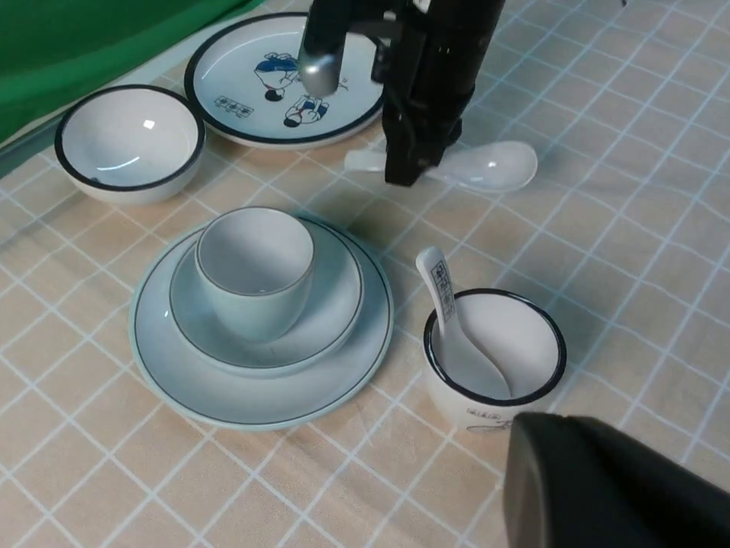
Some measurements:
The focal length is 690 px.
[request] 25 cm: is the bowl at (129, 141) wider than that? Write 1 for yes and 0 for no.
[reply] 0
